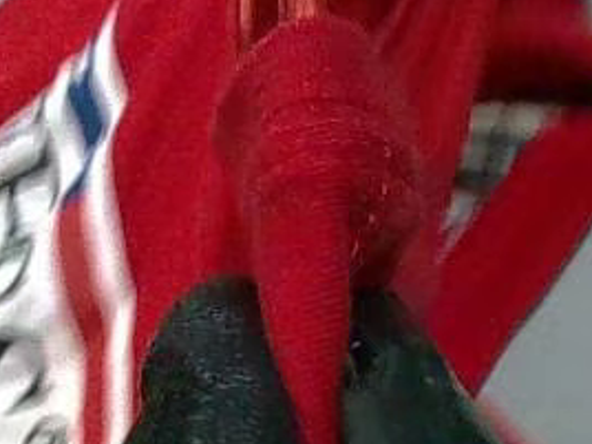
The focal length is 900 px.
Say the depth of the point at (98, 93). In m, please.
~0.288 meters
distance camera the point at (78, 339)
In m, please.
~0.242 meters
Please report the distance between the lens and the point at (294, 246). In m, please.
~0.071 meters
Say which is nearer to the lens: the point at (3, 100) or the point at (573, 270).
the point at (573, 270)
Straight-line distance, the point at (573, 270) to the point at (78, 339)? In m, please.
~0.132 meters
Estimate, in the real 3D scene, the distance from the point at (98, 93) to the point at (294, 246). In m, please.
~0.230 meters
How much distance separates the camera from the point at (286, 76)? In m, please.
~0.079 meters
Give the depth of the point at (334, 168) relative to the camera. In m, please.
~0.073 meters
